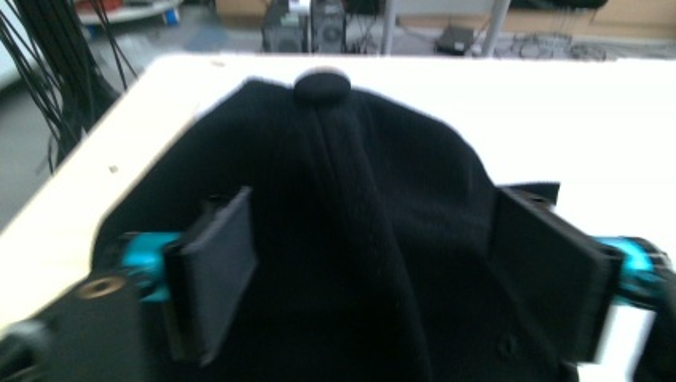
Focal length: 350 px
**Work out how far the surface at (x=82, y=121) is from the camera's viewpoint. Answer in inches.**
37.2 in.

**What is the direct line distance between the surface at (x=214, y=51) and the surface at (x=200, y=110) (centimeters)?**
That's roughly 196.4 cm.

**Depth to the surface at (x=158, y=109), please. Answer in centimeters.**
The camera is 33.6 cm from the surface at (x=158, y=109).

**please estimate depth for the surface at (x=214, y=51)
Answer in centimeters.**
It's roughly 204.4 cm from the lens.

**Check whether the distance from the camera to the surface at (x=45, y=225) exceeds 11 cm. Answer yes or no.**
yes

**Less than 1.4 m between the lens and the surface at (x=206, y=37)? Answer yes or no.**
no

